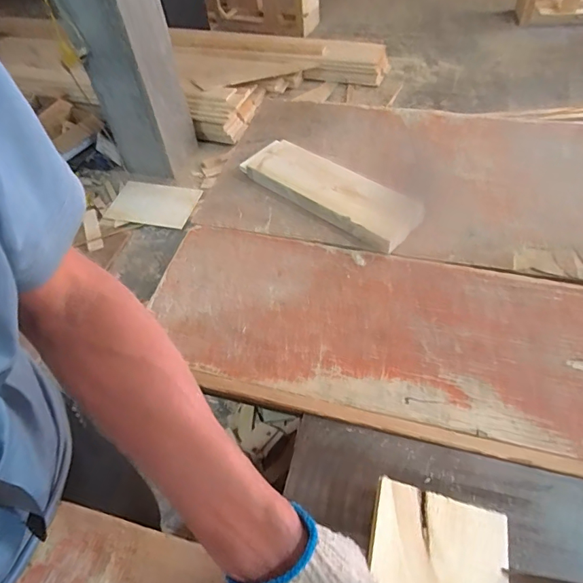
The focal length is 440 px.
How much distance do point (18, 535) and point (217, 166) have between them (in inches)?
72.45

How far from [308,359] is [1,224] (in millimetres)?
370

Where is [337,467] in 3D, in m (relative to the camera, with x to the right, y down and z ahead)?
(0.049, 0.188, 0.468)

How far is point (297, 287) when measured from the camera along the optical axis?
61.2 cm

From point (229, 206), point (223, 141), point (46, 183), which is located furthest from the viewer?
point (223, 141)

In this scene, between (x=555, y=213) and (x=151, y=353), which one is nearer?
(x=151, y=353)

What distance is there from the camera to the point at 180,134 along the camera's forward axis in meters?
2.00

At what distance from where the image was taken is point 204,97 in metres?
2.05

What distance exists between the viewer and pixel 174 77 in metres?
1.85

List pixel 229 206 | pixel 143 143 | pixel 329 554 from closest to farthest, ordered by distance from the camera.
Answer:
pixel 329 554 < pixel 229 206 < pixel 143 143

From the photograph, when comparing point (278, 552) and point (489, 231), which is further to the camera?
point (489, 231)

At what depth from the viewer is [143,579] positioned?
412 millimetres

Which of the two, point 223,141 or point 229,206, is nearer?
point 229,206

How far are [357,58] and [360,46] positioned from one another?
4.11 inches

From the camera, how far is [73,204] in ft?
1.02

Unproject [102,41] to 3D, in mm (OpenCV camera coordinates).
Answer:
(-666, -879, 1542)

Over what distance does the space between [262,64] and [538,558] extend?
2482 millimetres

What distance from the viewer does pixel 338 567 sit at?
1.021 feet

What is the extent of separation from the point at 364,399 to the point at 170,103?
1759 millimetres

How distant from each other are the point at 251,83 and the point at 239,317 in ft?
6.44

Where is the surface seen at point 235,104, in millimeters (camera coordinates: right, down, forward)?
(-261, -870, 2036)

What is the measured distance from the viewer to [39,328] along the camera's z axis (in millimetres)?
322

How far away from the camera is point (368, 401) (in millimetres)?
499
